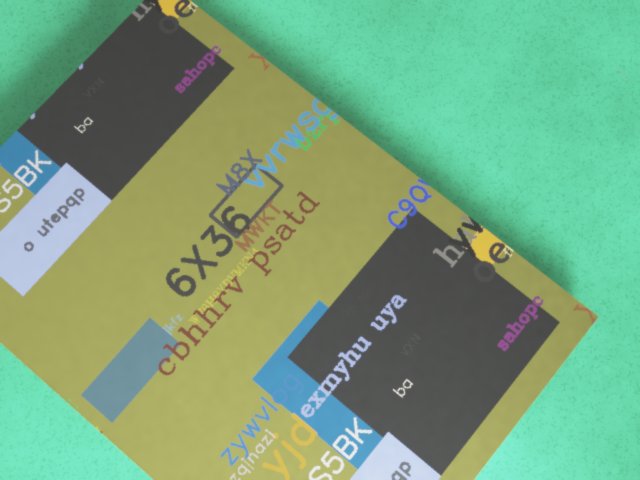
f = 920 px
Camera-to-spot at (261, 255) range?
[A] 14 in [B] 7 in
[A] 14 in
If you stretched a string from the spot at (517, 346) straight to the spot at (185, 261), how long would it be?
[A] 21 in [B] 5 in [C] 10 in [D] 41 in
[B] 5 in
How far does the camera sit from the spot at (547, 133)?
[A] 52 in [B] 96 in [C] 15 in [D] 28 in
[C] 15 in
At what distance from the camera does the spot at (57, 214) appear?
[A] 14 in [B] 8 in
[A] 14 in
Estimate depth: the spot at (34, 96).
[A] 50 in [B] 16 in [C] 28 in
[B] 16 in
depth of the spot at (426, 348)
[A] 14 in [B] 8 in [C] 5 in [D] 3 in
[A] 14 in
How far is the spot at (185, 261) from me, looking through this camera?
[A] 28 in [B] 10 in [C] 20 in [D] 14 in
[D] 14 in
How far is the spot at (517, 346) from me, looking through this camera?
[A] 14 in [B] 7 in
[A] 14 in
